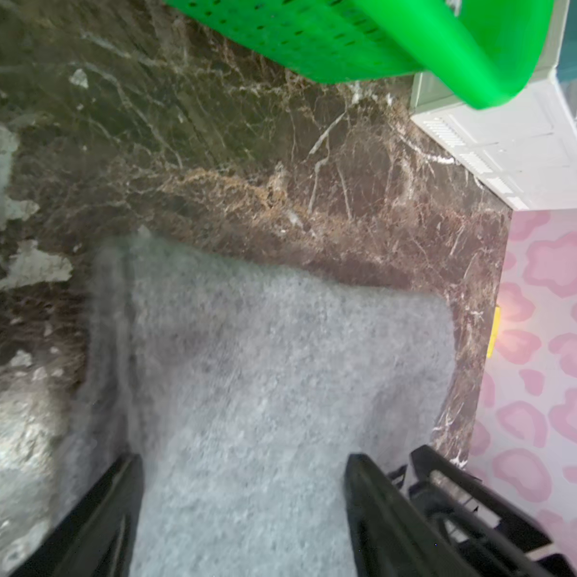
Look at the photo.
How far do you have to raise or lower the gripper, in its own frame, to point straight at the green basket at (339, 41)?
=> up: 4.5 inches
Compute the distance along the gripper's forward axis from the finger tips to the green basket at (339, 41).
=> 4.1 inches
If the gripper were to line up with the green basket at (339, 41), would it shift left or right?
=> right
